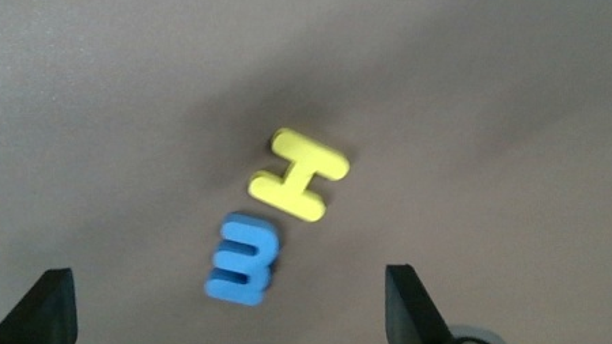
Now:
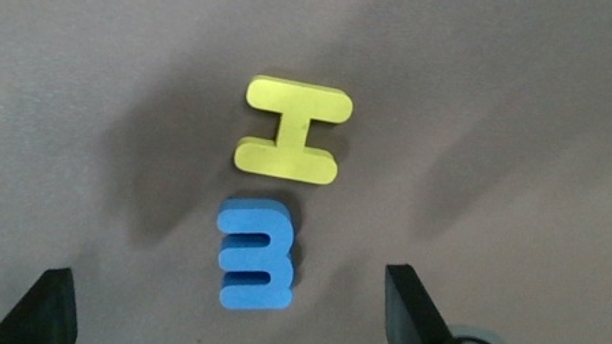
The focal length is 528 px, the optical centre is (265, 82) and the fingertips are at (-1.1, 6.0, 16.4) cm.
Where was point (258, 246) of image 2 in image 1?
[247, 254]
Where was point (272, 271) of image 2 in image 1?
[253, 276]
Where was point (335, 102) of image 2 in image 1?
[337, 163]
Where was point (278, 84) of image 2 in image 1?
[298, 140]
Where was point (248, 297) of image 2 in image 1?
[228, 291]
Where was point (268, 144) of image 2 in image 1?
[277, 181]
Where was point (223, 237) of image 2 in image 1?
[222, 241]
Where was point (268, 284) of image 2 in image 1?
[246, 285]
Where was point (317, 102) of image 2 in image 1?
[324, 160]
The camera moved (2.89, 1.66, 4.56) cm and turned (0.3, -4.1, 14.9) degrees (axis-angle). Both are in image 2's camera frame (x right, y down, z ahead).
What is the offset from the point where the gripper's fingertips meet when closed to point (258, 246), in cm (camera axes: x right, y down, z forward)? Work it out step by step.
Same point in image 1: (247, 254)
Lens distortion: small
Corrected for the turn = (247, 254) rotated by (-0.3, 4.1, -14.9) degrees = (330, 252)
Disparity in x = 330 - 258 = 72 px
Pixels from centre = 330 - 265 = 65 px
Depth = (focal length * move right - pixels from centre * move ahead) / disparity = (528 * 2.89 - 65 * 4.56) / 72 = (1525.92 - 296.4) / 72 = 1229.52 / 72 = 17.1 cm
Right of the camera = (x - centre x) * depth / focal length = (258 - 265) * 17.1 / 528 = -0.2 cm
Down from the camera = (y - centre y) * depth / focal length = (246 - 82) * 17.1 / 528 = 5.3 cm
Offset = (right, down, depth) - fingertips = (-0.2, 5.3, 17.1) - (-1.1, 6.0, 16.4) = (0.9, -0.7, 0.7) cm
Between the fingers? maybe
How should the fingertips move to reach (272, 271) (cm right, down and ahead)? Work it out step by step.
Same point in image 1: (253, 276)
Lens distortion: small
Corrected for the turn = (253, 276) rotated by (-0.3, 4.1, -14.9) degrees = (341, 272)
Disparity in x = 341 - 272 = 69 px
Pixels from centre = 341 - 265 = 76 px
Depth = (focal length * move right - pixels from centre * move ahead) / disparity = (528 * 2.89 - 76 * 4.56) / 69 = (1525.92 - 346.56) / 69 = 1179.36 / 69 = 17.1 cm
Right of the camera = (x - centre x) * depth / focal length = (272 - 265) * 17.1 / 528 = 0.2 cm
Down from the camera = (y - centre y) * depth / focal length = (271 - 82) * 17.1 / 528 = 6.1 cm
Offset = (right, down, depth) - fingertips = (0.2, 6.1, 17.1) - (-1.1, 6.0, 16.4) = (1.3, 0.1, 0.7) cm
Between the fingers? maybe
